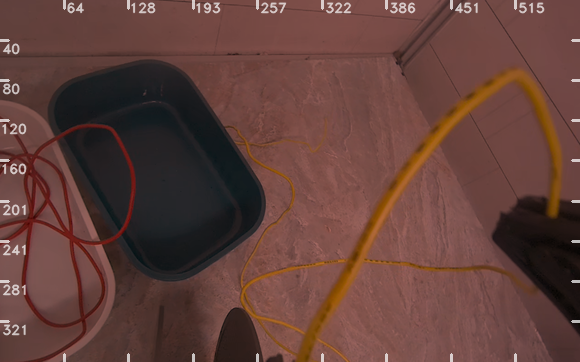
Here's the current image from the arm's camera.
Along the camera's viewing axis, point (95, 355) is 12 in out.
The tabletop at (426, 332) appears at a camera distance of 18 in.
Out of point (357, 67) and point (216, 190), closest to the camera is point (216, 190).
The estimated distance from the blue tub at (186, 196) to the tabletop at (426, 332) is 16 in.
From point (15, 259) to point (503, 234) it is 16 in.
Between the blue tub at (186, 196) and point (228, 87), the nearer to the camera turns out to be the blue tub at (186, 196).
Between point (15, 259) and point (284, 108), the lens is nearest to point (15, 259).
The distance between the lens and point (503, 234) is 5 in.
